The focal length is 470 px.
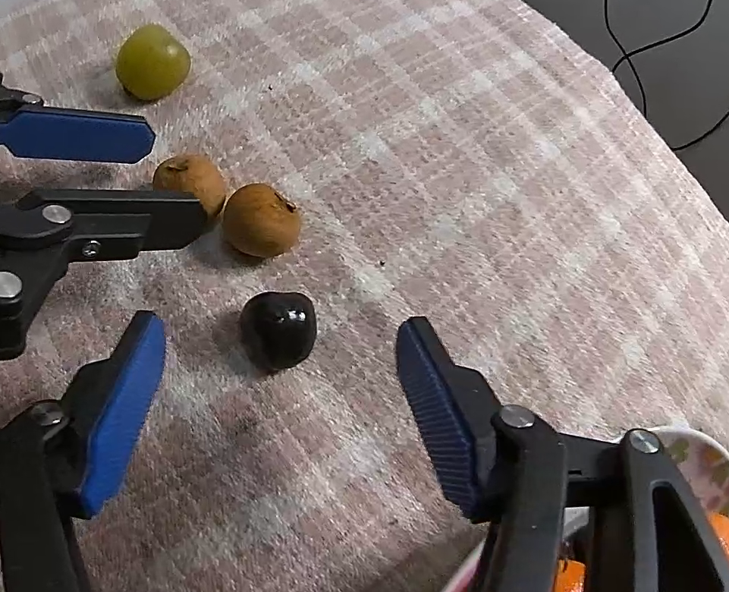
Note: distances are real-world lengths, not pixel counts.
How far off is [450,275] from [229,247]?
8.5 centimetres

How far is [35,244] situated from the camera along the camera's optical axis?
84 millimetres

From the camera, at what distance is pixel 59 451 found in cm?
6.6

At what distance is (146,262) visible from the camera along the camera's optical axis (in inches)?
6.19

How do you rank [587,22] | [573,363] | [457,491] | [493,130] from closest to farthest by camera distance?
[457,491], [573,363], [493,130], [587,22]

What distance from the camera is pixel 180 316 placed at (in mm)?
154

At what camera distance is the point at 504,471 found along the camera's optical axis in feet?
0.255

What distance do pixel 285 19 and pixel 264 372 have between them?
17.7 cm

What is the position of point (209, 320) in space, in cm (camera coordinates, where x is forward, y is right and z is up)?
(15.6, -5.3, -0.9)

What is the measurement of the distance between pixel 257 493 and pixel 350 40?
0.208 m

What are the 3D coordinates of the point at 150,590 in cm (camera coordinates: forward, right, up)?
(12.2, -6.3, -10.3)

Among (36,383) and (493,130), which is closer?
(36,383)

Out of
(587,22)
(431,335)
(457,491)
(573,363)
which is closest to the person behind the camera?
(457,491)

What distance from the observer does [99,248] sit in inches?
4.11

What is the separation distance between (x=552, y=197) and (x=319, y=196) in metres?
0.109

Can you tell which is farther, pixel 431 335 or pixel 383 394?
pixel 383 394

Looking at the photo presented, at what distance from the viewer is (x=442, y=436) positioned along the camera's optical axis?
0.093 metres

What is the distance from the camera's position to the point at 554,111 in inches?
8.71

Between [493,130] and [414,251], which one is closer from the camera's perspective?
[414,251]

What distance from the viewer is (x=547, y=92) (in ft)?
0.740

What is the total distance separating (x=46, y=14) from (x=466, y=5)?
0.254 metres

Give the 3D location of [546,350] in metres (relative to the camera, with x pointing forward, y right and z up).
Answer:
(0.179, 0.074, -0.024)

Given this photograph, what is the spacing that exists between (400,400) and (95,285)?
11.7 centimetres
